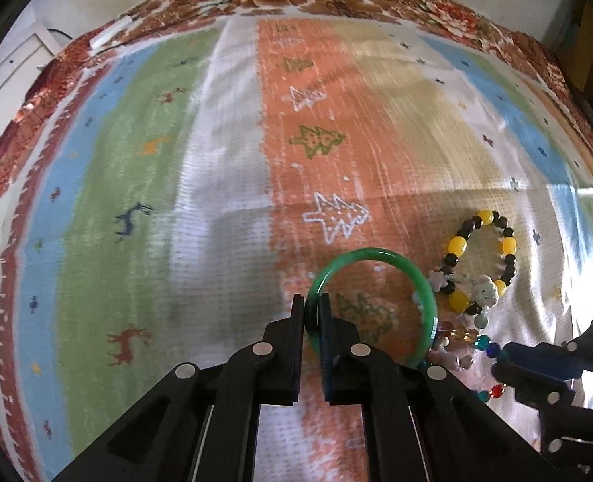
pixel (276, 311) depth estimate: 12.7 centimeters
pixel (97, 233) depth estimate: 14.2 centimeters
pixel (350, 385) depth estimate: 6.4 centimeters
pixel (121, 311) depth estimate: 12.1 centimeters
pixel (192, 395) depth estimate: 5.6 centimeters
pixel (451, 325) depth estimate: 12.4 centimeters
